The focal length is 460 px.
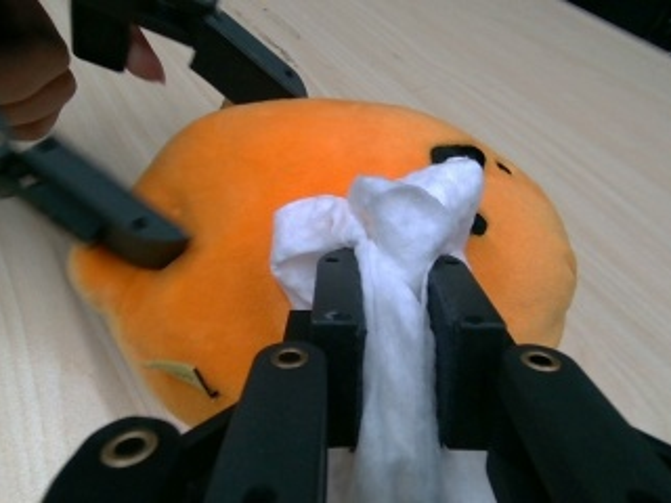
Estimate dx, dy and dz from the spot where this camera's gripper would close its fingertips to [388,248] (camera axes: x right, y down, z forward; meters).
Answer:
(0.001, -0.007, -0.018)

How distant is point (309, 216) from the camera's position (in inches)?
3.99

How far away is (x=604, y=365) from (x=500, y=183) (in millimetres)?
122

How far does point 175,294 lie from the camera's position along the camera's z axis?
0.110m

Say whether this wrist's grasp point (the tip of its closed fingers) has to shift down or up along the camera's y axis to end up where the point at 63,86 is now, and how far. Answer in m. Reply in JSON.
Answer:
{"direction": "up", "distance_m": 0.067}

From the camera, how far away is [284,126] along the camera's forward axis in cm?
13.1

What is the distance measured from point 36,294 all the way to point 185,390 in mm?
125

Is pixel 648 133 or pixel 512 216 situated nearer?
pixel 512 216

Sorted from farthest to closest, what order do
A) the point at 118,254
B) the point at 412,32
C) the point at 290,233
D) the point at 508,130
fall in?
the point at 412,32 → the point at 508,130 → the point at 118,254 → the point at 290,233

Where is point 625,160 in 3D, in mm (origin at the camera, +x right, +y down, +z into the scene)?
(192, -60, 297)

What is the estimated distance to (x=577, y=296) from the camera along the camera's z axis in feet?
0.711

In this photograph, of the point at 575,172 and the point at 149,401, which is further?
the point at 575,172

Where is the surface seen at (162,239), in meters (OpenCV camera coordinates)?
(-0.044, -0.003, 0.117)

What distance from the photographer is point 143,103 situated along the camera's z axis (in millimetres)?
281

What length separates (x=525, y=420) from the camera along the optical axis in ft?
0.187

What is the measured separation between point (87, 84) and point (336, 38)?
187mm

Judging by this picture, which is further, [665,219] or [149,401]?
[665,219]

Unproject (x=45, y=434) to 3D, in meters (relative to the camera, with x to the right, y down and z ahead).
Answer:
(-0.098, 0.062, 0.153)

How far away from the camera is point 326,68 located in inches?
13.12

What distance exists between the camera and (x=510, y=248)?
4.34 inches

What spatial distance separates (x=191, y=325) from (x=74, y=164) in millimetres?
50

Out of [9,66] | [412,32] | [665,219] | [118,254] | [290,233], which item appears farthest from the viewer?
[412,32]

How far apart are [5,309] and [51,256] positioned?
29mm

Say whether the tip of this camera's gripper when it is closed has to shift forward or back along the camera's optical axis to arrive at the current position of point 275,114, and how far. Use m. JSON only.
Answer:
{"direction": "forward", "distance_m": 0.029}

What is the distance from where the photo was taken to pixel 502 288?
0.106 meters

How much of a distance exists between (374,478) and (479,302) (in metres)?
0.033

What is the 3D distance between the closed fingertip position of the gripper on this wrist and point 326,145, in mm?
39
